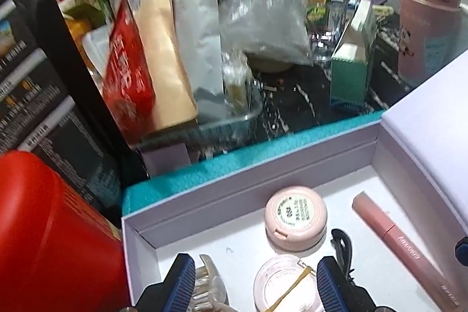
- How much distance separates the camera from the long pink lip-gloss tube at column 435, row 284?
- 16.8 cm
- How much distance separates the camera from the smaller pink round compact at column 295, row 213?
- 20.8 cm
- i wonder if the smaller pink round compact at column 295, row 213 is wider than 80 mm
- no
